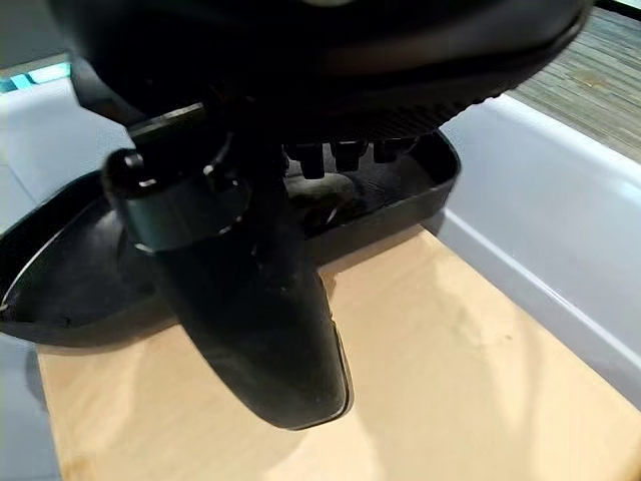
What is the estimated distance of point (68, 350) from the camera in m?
0.177

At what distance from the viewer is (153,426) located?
152 mm

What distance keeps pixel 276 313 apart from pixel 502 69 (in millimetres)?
63

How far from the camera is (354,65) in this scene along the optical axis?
0.048m

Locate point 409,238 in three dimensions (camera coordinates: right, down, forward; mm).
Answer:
(61, -7, 208)

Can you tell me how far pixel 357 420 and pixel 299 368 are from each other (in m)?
0.086

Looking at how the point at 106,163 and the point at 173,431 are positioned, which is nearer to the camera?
the point at 106,163

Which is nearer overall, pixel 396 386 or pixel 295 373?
pixel 295 373

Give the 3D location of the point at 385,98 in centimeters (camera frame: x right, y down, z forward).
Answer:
(1.1, -2.6, 5.2)

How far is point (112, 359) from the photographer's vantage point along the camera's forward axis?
0.569ft

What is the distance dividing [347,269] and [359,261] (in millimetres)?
10

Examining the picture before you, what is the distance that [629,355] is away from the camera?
0.495 feet

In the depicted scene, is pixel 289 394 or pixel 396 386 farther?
pixel 396 386

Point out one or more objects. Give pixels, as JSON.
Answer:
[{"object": "plain cardboard", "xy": [432, 382]}]

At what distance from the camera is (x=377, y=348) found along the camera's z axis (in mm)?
166

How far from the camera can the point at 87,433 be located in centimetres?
15.3

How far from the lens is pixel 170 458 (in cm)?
14.4

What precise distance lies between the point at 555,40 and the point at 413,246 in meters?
0.162
